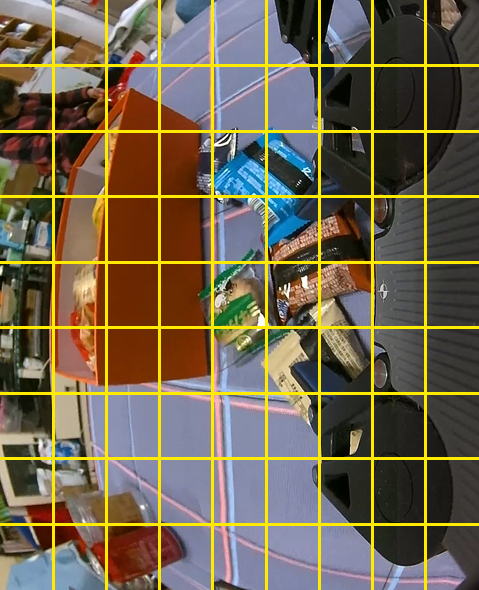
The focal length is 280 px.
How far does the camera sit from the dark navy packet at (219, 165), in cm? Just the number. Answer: 22.0
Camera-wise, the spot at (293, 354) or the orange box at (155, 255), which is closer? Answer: spot at (293, 354)
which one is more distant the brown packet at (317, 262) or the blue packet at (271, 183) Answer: blue packet
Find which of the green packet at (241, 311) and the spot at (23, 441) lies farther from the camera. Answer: spot at (23, 441)
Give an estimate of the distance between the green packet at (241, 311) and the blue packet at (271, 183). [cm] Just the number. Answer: 9.2
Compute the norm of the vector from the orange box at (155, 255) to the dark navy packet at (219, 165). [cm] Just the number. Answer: 9.3
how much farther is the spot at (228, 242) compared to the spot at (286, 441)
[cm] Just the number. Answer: 6.0
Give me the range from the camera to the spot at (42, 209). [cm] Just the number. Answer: 121.2
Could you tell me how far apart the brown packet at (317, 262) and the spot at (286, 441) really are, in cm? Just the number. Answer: 13.0
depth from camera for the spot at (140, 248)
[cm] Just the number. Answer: 20.6
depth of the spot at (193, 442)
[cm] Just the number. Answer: 24.7
